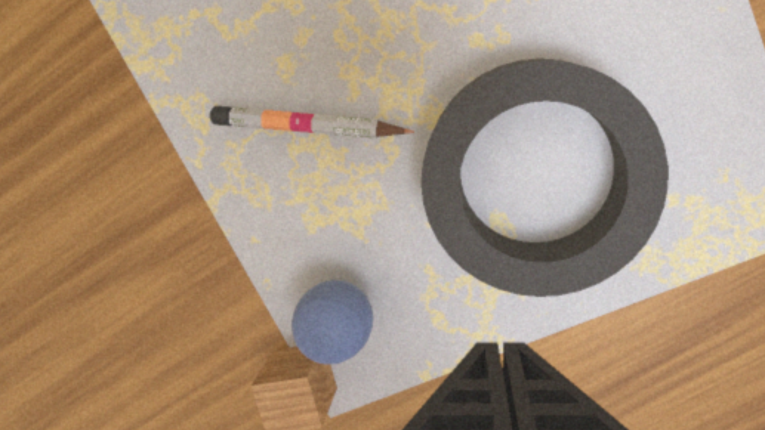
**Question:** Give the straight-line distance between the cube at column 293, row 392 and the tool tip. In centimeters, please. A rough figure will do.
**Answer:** 19

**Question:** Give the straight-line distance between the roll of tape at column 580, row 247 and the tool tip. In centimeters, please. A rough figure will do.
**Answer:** 14

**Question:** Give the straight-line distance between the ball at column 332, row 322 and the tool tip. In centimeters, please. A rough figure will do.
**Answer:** 15

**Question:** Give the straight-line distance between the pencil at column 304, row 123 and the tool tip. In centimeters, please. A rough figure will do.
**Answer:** 17

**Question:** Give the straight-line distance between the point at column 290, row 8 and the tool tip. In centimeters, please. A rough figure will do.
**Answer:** 20

